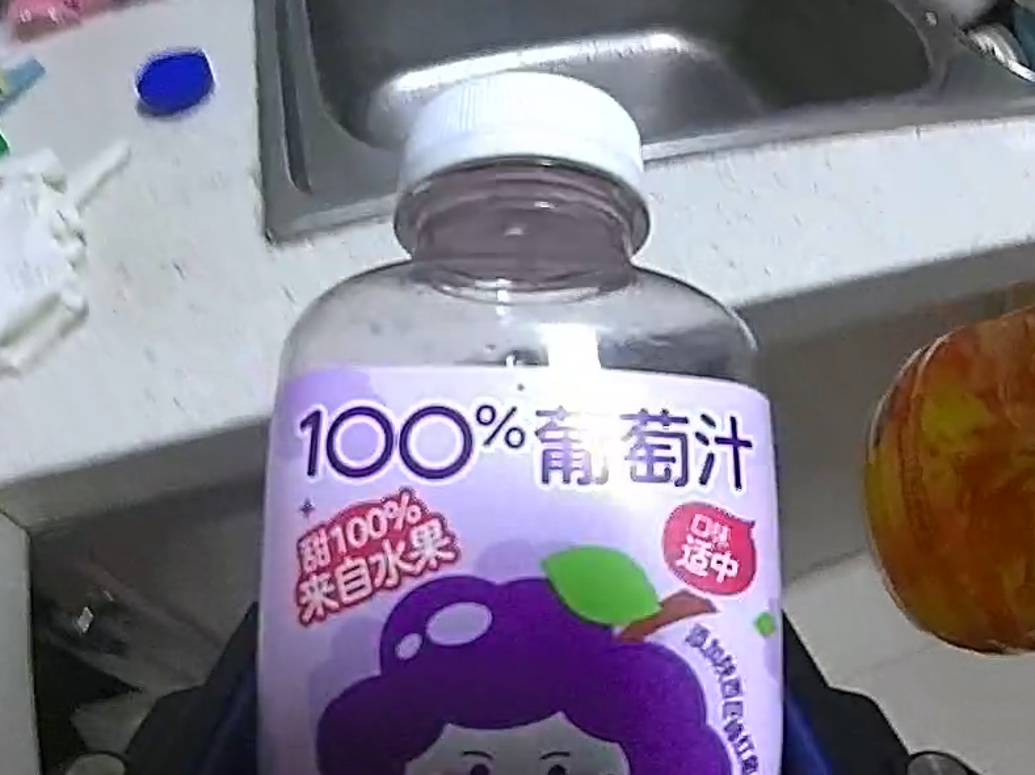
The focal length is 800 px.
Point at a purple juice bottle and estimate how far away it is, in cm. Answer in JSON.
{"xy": [521, 513], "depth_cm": 8.4}
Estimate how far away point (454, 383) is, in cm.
8.9
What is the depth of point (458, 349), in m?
0.092
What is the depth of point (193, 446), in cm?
29.8
